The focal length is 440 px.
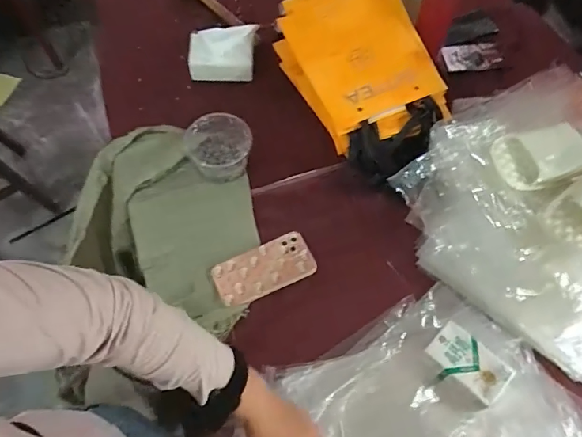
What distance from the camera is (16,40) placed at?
1.545 metres

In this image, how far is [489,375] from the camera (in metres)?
0.602

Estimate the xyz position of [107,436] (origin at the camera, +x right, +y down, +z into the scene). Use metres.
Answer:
(-0.183, 0.218, 0.442)

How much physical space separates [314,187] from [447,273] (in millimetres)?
266

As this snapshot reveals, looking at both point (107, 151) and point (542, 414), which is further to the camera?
point (107, 151)

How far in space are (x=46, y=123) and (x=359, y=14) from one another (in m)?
1.315

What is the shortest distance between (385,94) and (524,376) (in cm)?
48.4

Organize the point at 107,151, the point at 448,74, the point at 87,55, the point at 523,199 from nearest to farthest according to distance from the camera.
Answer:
the point at 523,199 < the point at 107,151 < the point at 448,74 < the point at 87,55

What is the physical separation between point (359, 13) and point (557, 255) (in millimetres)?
535

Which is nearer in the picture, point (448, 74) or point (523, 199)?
point (523, 199)

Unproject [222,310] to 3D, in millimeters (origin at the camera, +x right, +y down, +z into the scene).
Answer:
(-103, 139, 667)

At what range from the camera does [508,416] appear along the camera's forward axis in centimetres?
60.1

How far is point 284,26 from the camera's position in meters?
0.867

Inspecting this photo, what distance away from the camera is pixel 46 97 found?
1.642 m

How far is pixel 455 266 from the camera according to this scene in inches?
27.51

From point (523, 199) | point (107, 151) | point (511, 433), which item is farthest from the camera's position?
point (107, 151)

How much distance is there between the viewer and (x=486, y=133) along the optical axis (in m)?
0.748

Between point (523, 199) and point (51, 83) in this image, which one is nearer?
point (523, 199)

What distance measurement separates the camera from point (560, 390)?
602 millimetres

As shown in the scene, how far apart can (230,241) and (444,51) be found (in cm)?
58.5

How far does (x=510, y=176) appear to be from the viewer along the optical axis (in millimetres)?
724

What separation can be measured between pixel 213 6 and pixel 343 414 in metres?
0.903

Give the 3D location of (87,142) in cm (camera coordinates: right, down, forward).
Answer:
(-77.5, -29.1, 168.4)
